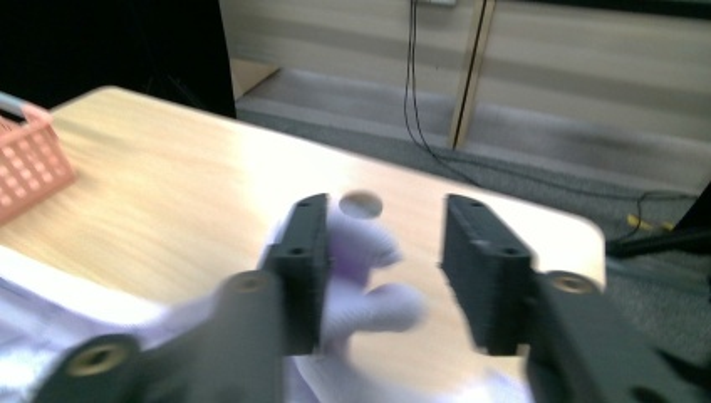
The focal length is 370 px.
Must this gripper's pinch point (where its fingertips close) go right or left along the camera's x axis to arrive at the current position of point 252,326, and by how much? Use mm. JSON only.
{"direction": "left", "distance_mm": 25}

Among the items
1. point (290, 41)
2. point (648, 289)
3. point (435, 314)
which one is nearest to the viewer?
point (435, 314)

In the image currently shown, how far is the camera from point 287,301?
2.95 inches

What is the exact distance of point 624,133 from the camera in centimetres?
162.6

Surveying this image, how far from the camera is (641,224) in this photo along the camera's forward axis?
1.23 m

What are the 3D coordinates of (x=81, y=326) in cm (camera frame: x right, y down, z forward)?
(-23.3, 10.6, 30.9)

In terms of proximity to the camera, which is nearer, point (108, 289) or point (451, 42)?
point (108, 289)

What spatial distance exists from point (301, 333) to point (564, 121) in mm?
1952

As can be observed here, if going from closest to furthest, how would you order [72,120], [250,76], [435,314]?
[435,314] < [72,120] < [250,76]

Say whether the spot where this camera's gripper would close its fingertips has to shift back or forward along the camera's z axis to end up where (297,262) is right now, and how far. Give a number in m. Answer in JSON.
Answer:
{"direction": "back", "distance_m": 0.039}

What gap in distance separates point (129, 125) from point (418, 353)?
1.721 feet

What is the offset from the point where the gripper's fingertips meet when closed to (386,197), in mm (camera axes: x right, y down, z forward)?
(28, -14, 309)

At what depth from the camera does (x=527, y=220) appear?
39.2 cm

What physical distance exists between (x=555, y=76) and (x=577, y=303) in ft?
4.65

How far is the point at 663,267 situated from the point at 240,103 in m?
1.87

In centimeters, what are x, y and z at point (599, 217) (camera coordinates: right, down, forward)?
(85.9, 5.3, 126.5)

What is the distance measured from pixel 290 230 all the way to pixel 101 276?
0.35 metres

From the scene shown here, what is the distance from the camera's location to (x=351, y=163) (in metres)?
0.47

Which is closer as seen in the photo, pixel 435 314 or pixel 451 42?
pixel 435 314

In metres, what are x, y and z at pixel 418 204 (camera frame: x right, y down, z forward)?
(0.073, 0.002, 0.413)

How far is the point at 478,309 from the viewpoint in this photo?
0.261 feet

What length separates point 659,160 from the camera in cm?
148.9

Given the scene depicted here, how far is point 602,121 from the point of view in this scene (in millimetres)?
1271

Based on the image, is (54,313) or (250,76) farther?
(250,76)

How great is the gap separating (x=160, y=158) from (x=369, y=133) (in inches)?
49.67

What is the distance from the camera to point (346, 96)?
1928mm

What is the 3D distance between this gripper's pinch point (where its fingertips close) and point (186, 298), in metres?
0.28
